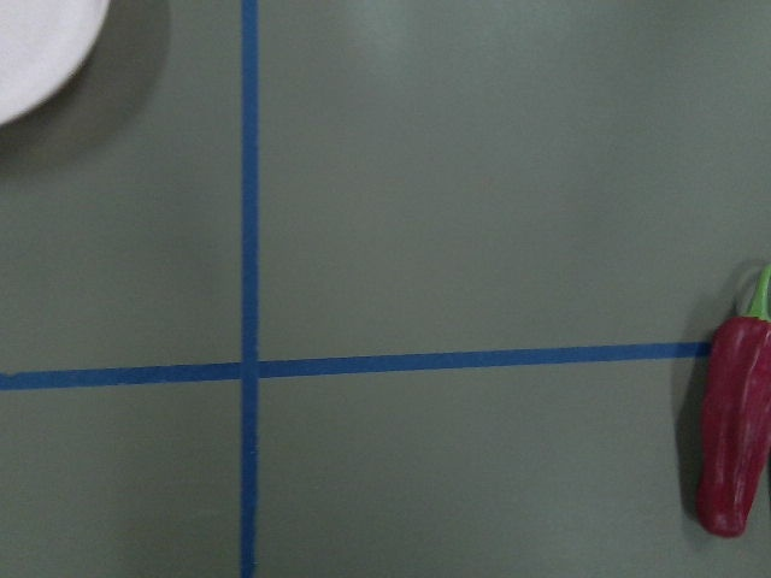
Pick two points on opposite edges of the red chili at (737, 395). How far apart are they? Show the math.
Real size: about 14.0 cm
Edges: (730, 536), (742, 316)
Size in the image = sqrt((742 - 730)^2 + (536 - 316)^2) = 220 px
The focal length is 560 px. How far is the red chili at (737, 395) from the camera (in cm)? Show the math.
Depth = focal length * real size / size in the image = 560 * 14.0 / 220 = 35.6 cm
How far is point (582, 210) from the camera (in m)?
0.368
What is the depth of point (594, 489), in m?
0.358
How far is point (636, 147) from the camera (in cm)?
37.6
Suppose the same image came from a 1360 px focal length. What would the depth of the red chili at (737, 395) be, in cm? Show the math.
Depth = focal length * real size / size in the image = 1360 * 14.0 / 220 = 86.5 cm
